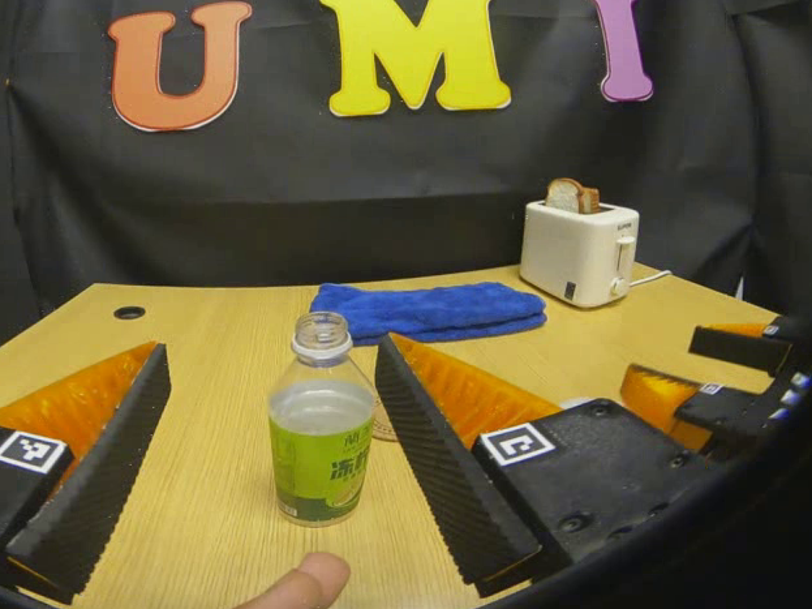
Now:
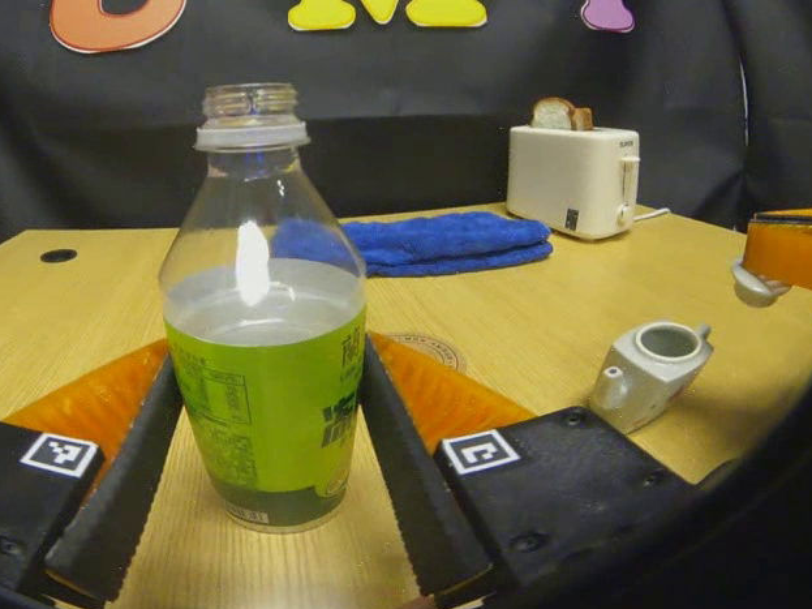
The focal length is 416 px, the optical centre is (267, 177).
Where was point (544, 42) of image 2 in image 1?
[563, 119]
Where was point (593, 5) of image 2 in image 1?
[613, 77]
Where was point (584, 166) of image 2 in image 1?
[584, 246]
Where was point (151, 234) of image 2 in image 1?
[208, 293]
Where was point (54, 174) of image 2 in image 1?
[120, 236]
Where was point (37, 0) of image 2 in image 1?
[97, 73]
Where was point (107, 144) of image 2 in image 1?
[168, 212]
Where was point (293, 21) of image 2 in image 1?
[335, 107]
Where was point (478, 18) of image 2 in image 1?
[503, 100]
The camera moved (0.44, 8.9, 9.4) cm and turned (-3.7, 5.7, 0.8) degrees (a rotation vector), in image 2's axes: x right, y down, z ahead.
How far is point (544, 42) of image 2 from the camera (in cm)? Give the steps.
Match in image 1: (563, 119)
Lens distortion: too large to triangulate
Depth by eye ≈ 56.8 cm
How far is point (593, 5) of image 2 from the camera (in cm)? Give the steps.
Match in image 1: (613, 77)
Lens distortion: too large to triangulate
Depth by eye ≈ 54.2 cm
